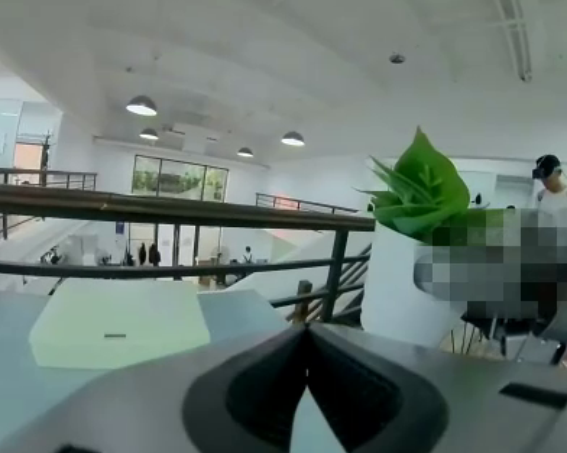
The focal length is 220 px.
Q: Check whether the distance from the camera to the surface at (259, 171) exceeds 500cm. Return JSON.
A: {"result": true}
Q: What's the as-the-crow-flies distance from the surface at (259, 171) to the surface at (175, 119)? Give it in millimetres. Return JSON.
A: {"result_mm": 3143}
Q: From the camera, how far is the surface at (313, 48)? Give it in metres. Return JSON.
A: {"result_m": 2.983}
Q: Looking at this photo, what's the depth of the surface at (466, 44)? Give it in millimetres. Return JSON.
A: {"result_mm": 1814}
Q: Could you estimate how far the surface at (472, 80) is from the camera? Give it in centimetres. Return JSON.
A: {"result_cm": 237.7}
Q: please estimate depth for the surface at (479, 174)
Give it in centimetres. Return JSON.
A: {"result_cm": 372.6}
